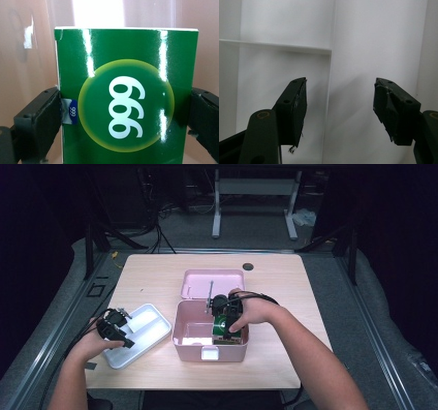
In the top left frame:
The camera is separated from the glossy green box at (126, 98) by 8.4 cm.
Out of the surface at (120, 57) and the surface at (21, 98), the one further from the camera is the surface at (21, 98).
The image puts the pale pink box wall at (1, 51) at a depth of 19.1 cm.
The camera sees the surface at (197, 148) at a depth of 21.0 cm.
